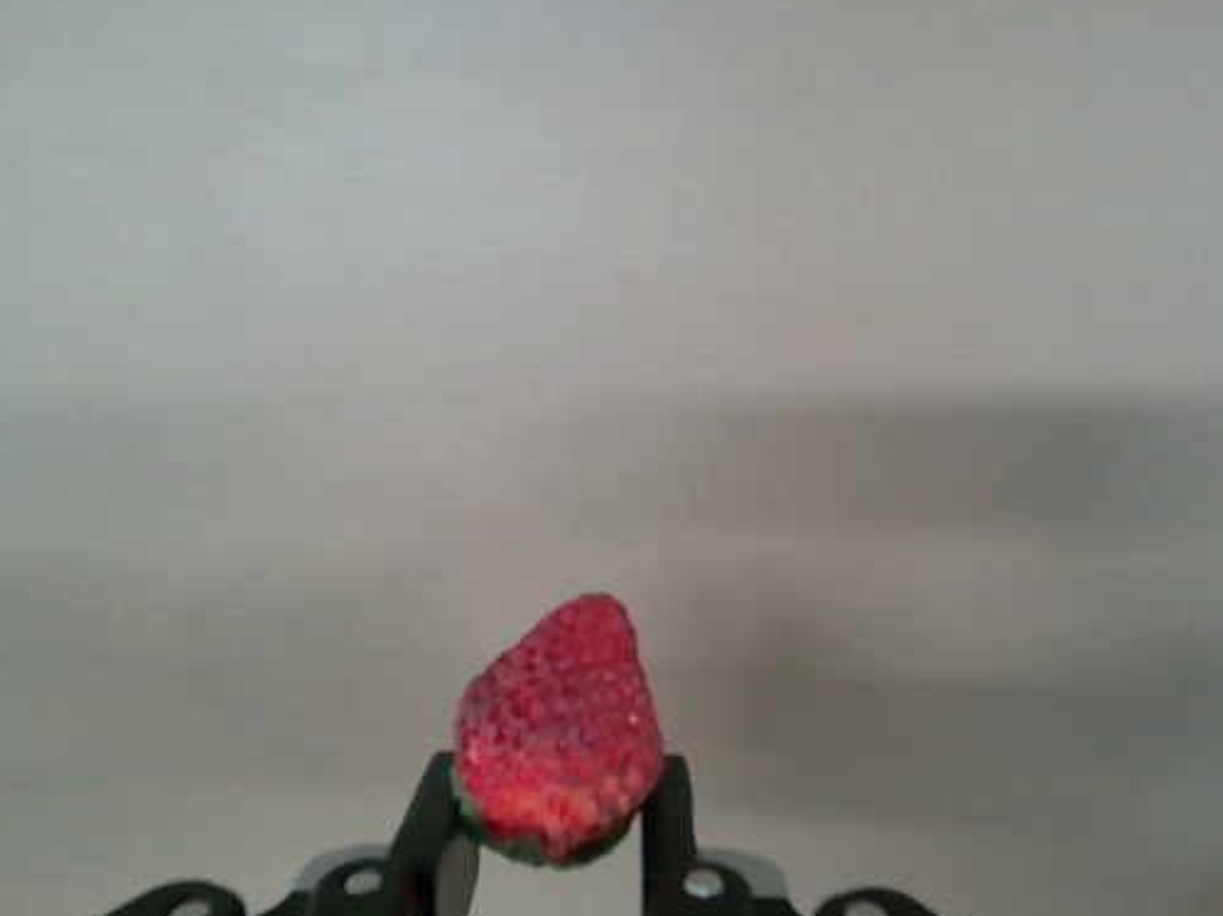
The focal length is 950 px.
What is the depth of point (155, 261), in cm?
23.6
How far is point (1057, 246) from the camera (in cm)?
20.9
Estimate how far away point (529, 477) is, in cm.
23.4
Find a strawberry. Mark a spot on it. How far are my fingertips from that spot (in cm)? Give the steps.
Where the fingertips would meet: at (562, 811), depth ≈ 16.4 cm
Strawberry: at (556, 725), depth ≈ 13.8 cm
Forward = object depth - fingertip depth = 13.8 - 16.4 = -2.6 cm
Right of the fingertips ≈ 0.1 cm
Down from the fingertips ≈ -2.2 cm
Straight-line distance = sqrt(forward^2 + right^2 + down^2) = sqrt((-2.6)^2 + 0.1^2 + (-2.2)^2) = 3.4 cm
